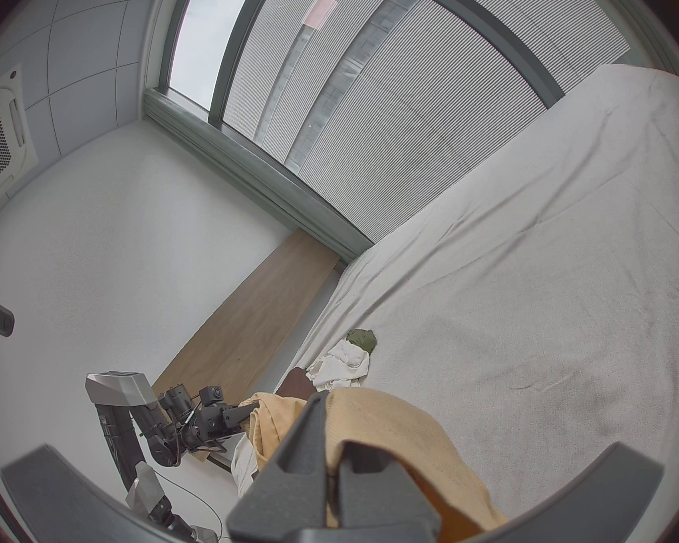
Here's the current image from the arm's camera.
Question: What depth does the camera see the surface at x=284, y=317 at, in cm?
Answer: The depth is 113.9 centimeters.

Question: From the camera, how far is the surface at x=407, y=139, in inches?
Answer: That's 39.1 inches.

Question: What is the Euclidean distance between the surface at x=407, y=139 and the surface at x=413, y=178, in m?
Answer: 0.219 meters or so.

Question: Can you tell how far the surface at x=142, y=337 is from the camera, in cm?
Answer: It's about 73.2 centimeters away.

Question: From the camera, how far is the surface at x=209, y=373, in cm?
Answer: Maybe 80.8 centimeters.

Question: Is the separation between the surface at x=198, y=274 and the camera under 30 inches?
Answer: no

